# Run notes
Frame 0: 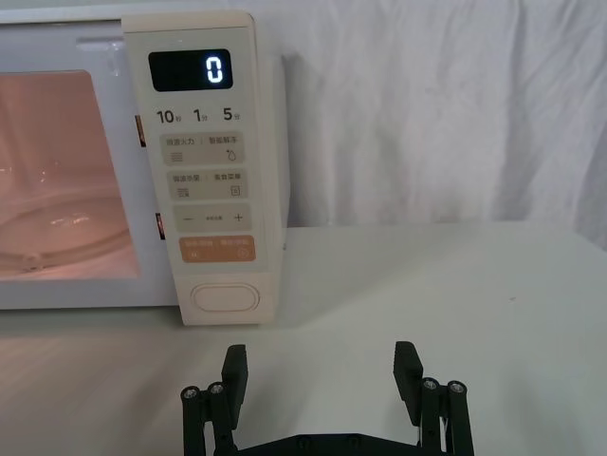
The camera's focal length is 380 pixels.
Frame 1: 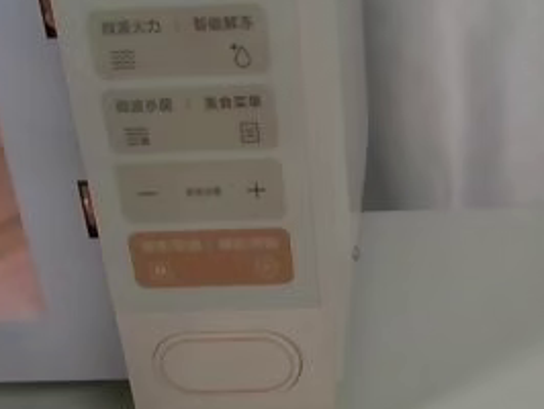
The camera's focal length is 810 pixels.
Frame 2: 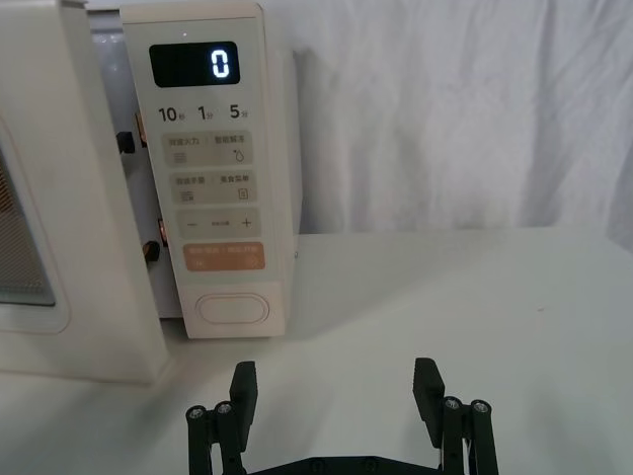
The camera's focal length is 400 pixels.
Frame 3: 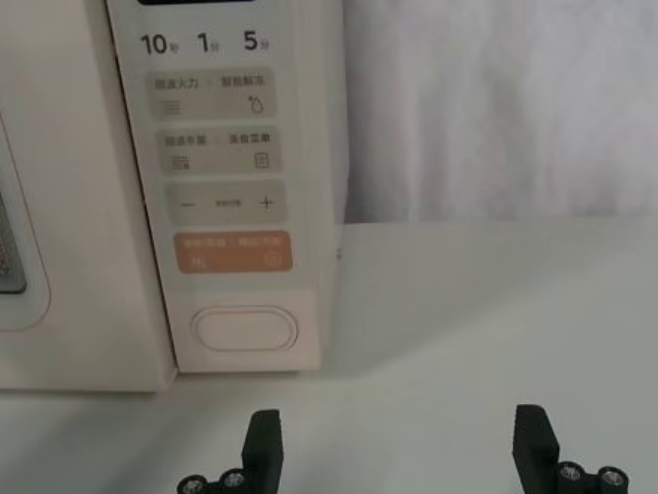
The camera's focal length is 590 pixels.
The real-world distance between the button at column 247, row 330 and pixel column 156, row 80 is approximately 13.5 cm.
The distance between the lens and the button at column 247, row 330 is 31.9 cm.
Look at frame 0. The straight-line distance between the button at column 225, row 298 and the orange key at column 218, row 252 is 4.4 cm.
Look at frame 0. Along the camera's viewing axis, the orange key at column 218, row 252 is 29.2 cm out.
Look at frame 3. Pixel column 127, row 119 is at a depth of 27.6 cm.
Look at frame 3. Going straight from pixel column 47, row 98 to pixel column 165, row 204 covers 7.0 cm.
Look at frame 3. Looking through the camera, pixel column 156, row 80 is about 26.3 cm away.
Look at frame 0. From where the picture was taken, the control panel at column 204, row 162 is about 26.2 cm away.
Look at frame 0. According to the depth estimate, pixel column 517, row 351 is 30.3 cm from the camera.
